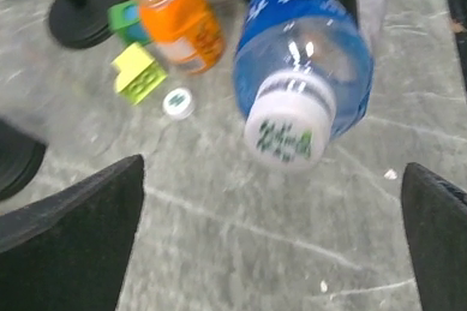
1. Please work out how wide the white cap seen at [291, 117] is. In metres, please. Leave out the unit.
0.029
2. How wide is the yellow-green block, for grasping purposes in metres? Leave out the unit.
0.050
3. Distance from the yellow-green block seen at [142, 75] to the white cap seen at [291, 117] in metres? Leave out the unit.
0.362
4. Report the depth value at the white cap seen at [291, 117]. In metres, please. Leave out the unit.
0.157
